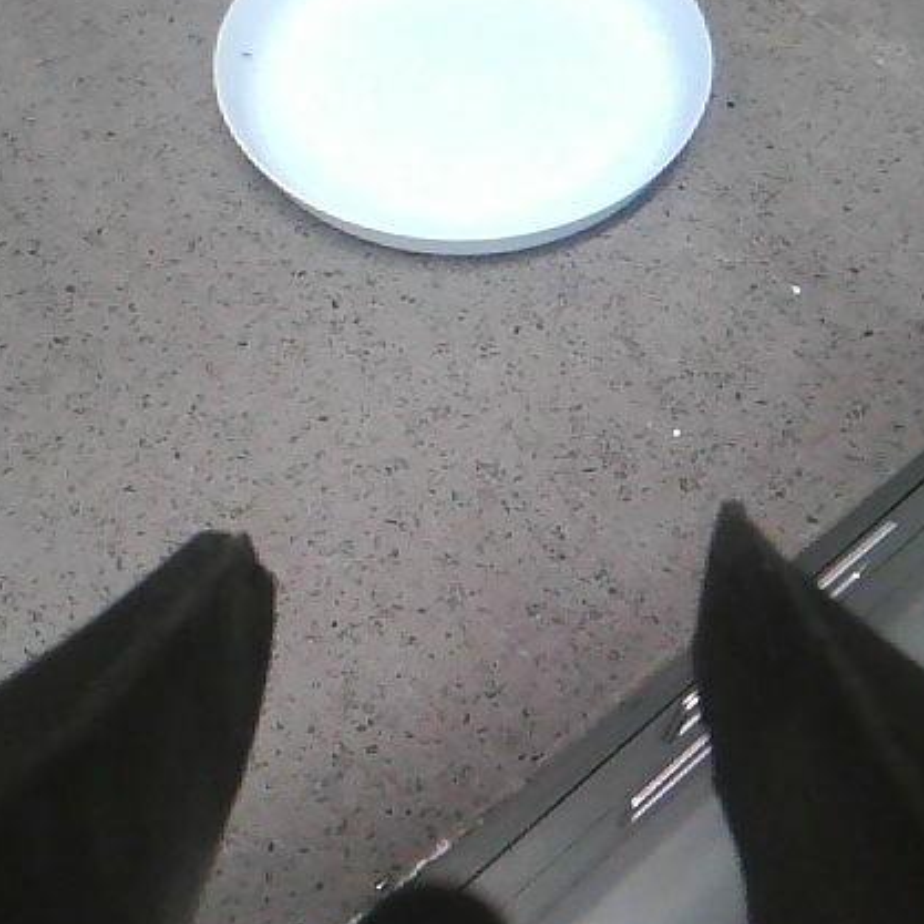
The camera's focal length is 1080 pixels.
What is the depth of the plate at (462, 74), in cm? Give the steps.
Actual size ≈ 18.2 cm
Opposite edges: (216, 74), (712, 74)
Apparent size = 712 - 216 = 496 px
Depth = focal length * actual size / apparent size = 1080 * 18.2 / 496 = 39.6 cm
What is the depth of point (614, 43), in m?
0.43
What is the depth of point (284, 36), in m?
0.43
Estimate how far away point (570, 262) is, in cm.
37.4
